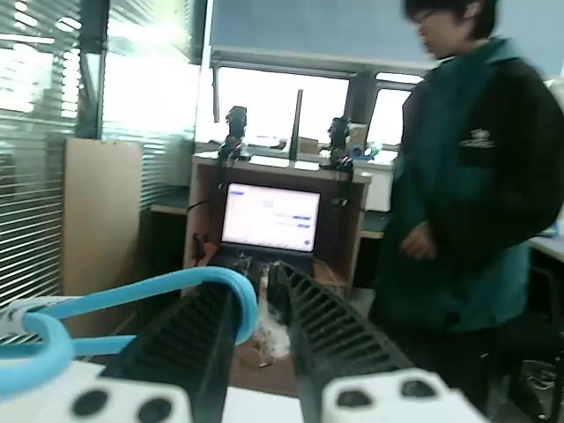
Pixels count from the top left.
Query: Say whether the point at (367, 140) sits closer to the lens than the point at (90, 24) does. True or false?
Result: false
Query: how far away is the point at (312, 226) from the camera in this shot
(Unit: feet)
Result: 5.8
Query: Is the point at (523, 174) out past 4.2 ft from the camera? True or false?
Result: false
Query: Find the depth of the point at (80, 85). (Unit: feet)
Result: 4.6
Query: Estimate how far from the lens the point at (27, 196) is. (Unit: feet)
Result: 4.0
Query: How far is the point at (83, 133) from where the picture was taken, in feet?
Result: 4.8
